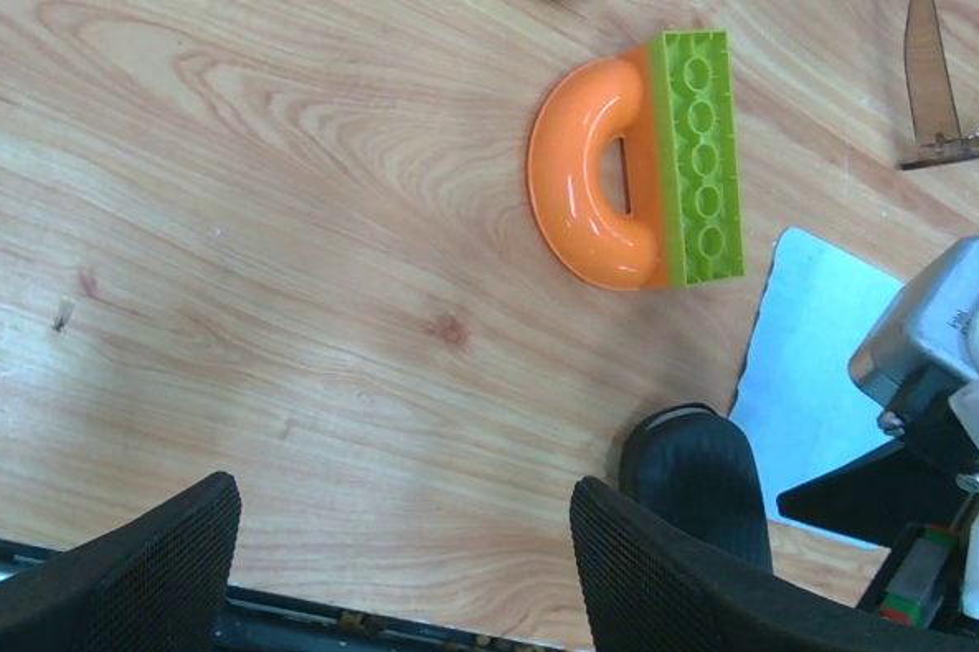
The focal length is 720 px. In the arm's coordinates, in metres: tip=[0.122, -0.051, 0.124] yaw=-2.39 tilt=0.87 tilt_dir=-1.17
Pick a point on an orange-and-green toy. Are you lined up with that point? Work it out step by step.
Orange-and-green toy: at (649, 98)
Spot straight below the gripper: (279, 429)
Error right in the picture ≈ 0.139 m
Error up in the picture ≈ 0.129 m
Picture right, in the arm's axes = (cos(yaw), sin(yaw)) = (cos(-2.39), sin(-2.39)) = (-0.731, -0.683)
Picture up, in the arm's axes = (-sin(yaw), cos(yaw)) = (0.683, -0.731)
Move = error right × picture right + error up × picture up = 0.139 × (-0.731, -0.683) + 0.129 × (0.683, -0.731) = (-0.014, -0.189) m
Target = tip + move = (0.122, -0.051) + (-0.014, -0.189) = (0.108, -0.240) m
Length of the move = √((-0.014)² + (-0.189)²) = 0.190 m
Lined up (within 0.02 m)? 0.190 ≥ 0.02, so no
